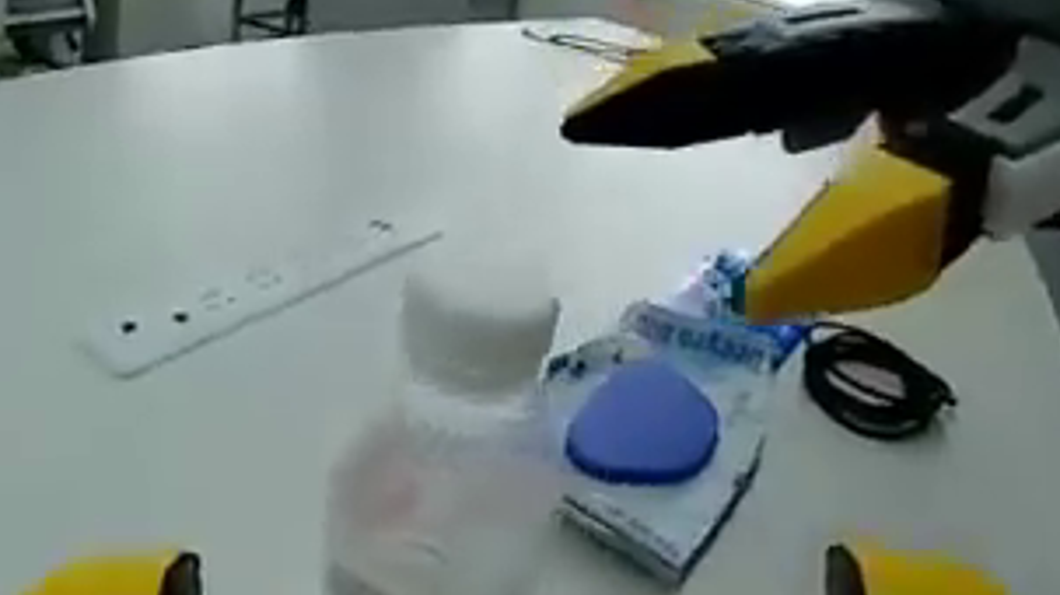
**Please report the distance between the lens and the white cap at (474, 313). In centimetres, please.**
14.1 cm from the camera.

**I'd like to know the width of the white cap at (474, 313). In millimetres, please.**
Best guess: 30 mm.

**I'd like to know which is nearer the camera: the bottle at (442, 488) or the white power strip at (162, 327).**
The bottle, I think.

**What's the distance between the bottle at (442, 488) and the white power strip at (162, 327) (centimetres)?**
It comes to 30.7 cm.

